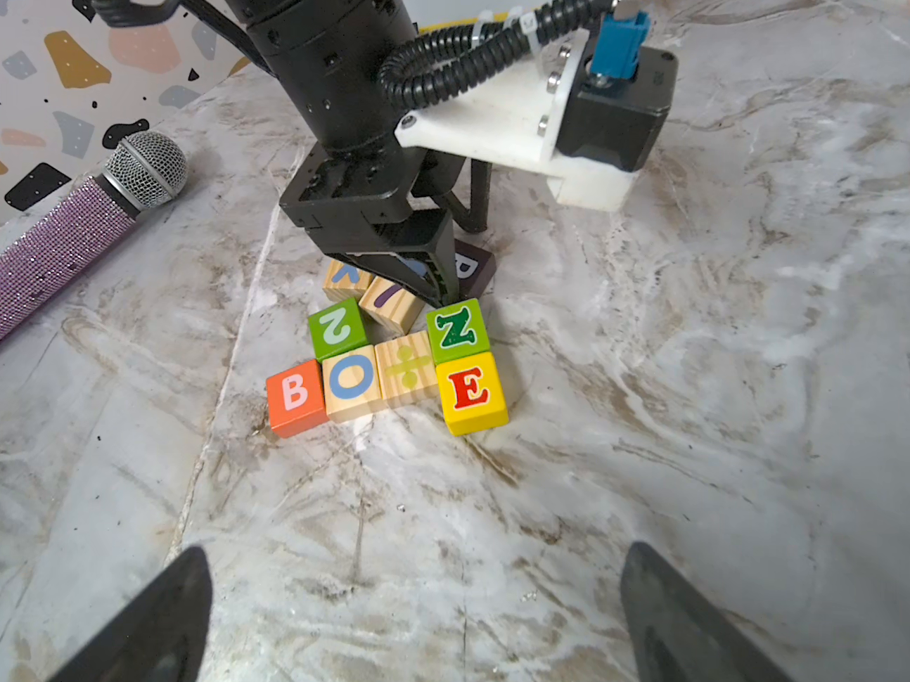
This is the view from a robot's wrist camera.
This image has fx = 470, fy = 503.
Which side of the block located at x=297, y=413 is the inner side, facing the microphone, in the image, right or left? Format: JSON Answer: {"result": "left"}
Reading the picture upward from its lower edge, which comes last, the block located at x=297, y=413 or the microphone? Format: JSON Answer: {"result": "the microphone"}
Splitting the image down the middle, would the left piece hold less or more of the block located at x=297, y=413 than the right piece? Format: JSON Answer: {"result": "more"}
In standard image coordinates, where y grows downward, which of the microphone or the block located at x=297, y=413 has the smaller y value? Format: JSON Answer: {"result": "the microphone"}
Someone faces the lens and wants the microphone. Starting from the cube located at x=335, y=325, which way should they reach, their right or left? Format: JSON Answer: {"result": "right"}
